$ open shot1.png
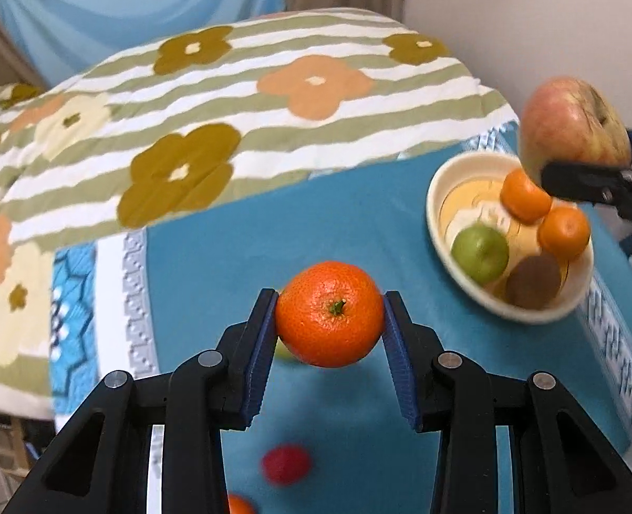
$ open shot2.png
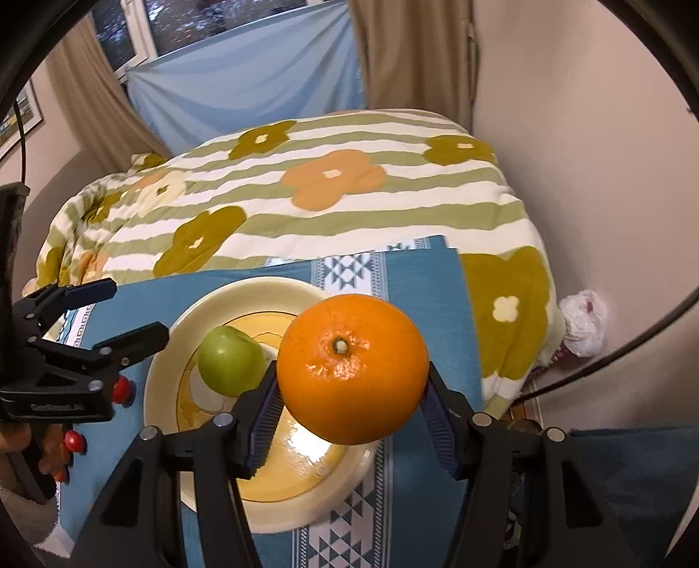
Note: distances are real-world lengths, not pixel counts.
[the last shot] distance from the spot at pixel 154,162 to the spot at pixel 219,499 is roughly 69 in
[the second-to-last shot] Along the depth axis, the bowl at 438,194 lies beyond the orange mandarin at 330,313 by 8 in.
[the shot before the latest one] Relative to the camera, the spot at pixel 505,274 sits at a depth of 11 in.
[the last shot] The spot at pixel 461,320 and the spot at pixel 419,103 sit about 49 in from each other.
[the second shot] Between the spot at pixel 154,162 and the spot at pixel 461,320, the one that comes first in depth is the spot at pixel 461,320.
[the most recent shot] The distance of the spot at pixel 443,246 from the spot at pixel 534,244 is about 13 in.
